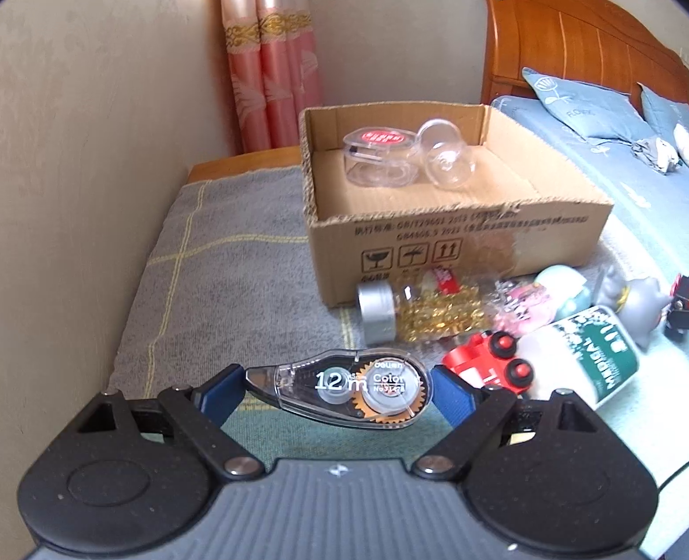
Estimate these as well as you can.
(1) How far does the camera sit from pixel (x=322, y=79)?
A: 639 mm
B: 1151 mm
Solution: B
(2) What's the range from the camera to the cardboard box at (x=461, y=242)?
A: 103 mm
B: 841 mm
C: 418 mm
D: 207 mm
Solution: D
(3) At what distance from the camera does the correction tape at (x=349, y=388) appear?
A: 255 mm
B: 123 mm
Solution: B
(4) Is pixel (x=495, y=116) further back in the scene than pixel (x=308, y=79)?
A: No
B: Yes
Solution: A
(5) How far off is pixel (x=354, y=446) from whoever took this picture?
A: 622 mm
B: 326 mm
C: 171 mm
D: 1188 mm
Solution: C
